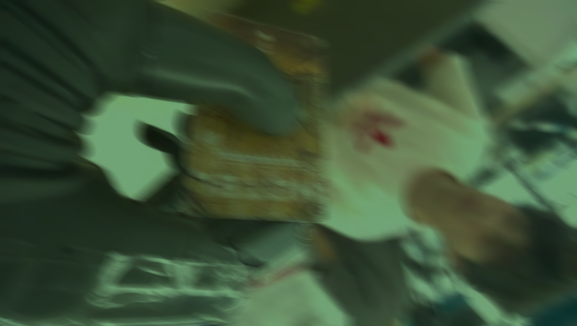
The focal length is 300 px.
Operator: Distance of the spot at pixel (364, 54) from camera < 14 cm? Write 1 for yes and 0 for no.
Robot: 0
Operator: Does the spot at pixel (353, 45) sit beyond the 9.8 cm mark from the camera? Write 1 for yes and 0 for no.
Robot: 1
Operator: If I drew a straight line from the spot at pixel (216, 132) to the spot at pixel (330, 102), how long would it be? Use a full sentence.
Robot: The Euclidean distance from the spot at pixel (216, 132) to the spot at pixel (330, 102) measures 12.5 cm.
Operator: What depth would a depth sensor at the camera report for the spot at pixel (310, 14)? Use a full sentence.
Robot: Relative to the camera, the spot at pixel (310, 14) sits at a depth of 27.8 cm.
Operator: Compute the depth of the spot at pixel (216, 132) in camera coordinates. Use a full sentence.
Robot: In this image, the depth of the spot at pixel (216, 132) is roughly 11.2 cm.
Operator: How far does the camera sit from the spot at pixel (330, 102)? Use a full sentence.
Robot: The spot at pixel (330, 102) lies at roughly 21.7 cm from the camera.
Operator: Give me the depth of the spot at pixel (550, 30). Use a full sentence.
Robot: The range from the camera to the spot at pixel (550, 30) is 38.1 cm.
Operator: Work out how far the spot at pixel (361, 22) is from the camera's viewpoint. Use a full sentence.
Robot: The spot at pixel (361, 22) lies at roughly 23.9 cm from the camera.
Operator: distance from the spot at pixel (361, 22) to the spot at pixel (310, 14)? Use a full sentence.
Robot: The distance from the spot at pixel (361, 22) to the spot at pixel (310, 14) is 6.1 cm.
